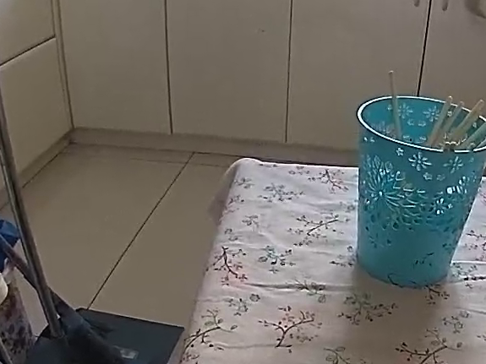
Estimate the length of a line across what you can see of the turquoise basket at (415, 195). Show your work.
Real size ≈ 19.7 cm
Edges: (425, 98), (425, 285)
Size in the image = 285 - 98 = 187 px
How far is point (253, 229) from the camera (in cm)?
58.5
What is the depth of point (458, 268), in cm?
55.5
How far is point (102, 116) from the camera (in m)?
1.602
